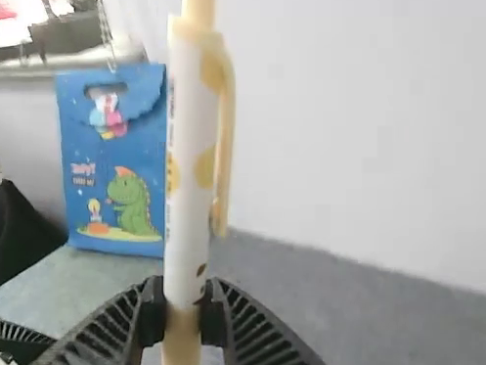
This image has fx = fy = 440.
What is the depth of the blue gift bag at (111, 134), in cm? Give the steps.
Physical size ≈ 27.9 cm
Endpoints: (110, 70), (115, 252)
Size in pixels = √((115 − 110)² + (252 − 70)²) = 182 px
Depth = focal length × physical size ÷ size in pixels = 440 × 27.9 ÷ 182 = 67.5 cm
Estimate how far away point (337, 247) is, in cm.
59.4
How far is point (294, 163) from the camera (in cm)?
59.0
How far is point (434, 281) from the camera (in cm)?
49.3
